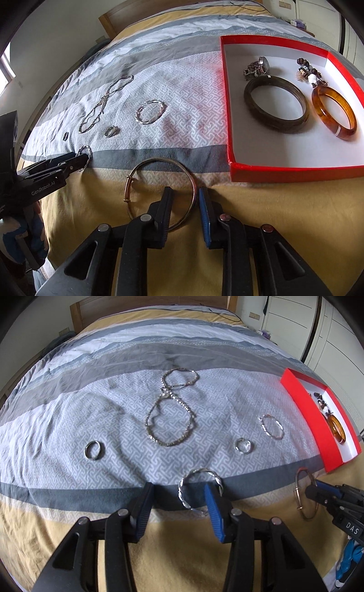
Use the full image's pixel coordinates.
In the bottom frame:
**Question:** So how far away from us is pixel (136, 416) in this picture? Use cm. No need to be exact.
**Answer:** 15 centimeters

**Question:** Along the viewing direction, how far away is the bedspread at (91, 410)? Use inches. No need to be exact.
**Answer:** 6 inches

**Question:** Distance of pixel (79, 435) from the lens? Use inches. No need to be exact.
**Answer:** 5 inches

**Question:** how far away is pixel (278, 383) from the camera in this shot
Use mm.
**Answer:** 204 millimeters

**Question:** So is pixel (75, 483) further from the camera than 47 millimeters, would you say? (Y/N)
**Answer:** Y

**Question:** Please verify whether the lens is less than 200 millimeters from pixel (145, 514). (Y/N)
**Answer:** Y

